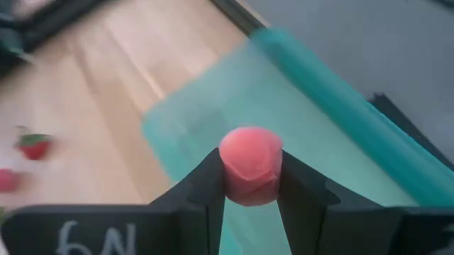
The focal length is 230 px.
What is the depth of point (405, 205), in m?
0.224
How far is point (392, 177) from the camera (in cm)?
23.3
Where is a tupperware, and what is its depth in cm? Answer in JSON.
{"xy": [320, 134], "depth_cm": 26.4}
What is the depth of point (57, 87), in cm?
37.2
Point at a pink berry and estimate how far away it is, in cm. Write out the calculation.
Location: (250, 164)
Endpoints: (250, 127), (250, 205)
Span in pixels = 205 - 127 = 78 px
Real span ≈ 3.2 cm
Depth = focal length × real span / span in pixels = 230 × 3.2 / 78 = 9.4 cm
